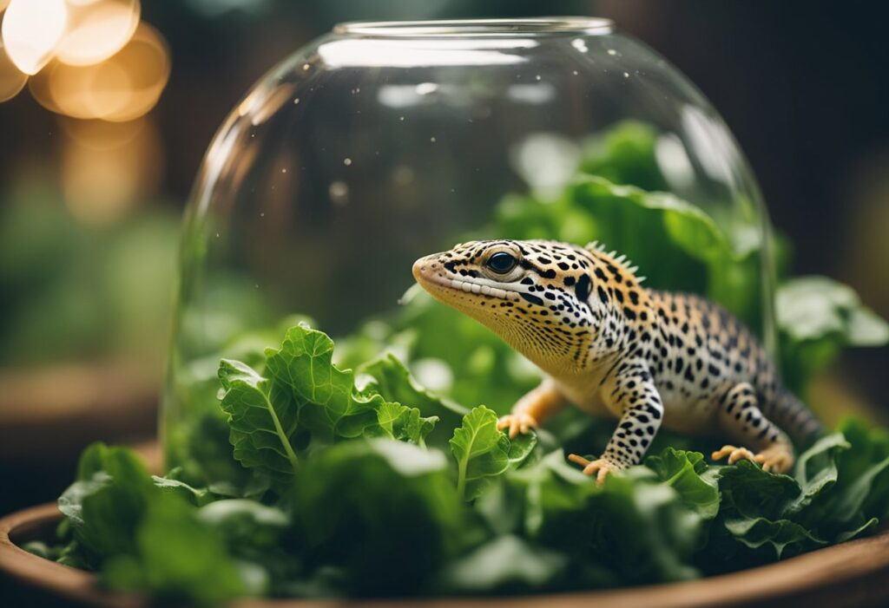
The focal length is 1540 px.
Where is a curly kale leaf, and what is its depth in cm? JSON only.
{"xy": [306, 407], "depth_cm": 30.6}
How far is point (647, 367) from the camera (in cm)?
32.8
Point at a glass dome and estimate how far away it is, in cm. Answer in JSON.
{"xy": [437, 186], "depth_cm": 38.6}
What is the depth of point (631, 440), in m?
0.317
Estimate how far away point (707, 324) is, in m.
0.344
